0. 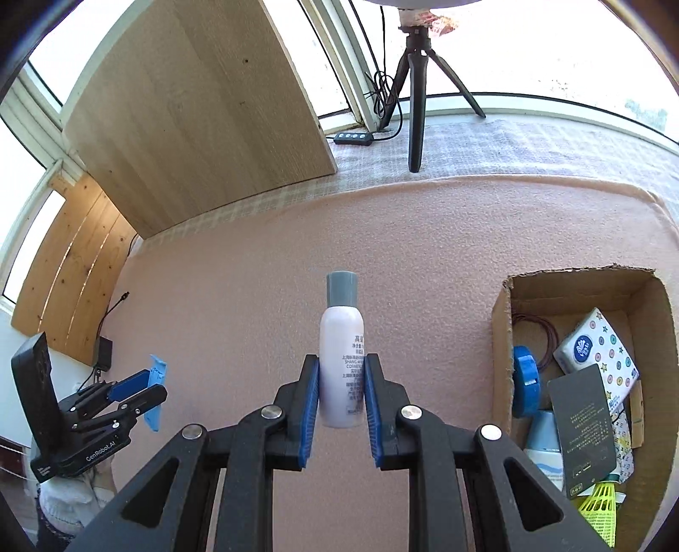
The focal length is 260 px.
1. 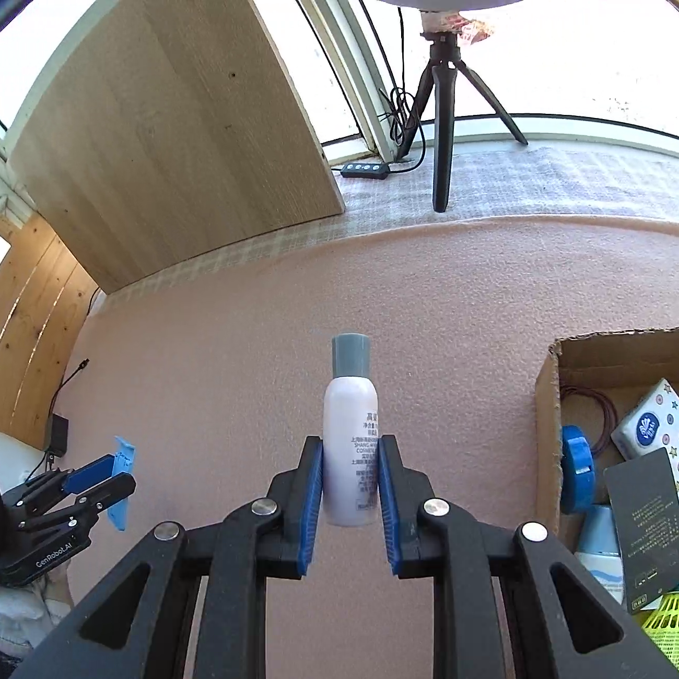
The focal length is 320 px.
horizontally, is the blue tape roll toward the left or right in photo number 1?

right

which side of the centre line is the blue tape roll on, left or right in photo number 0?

right

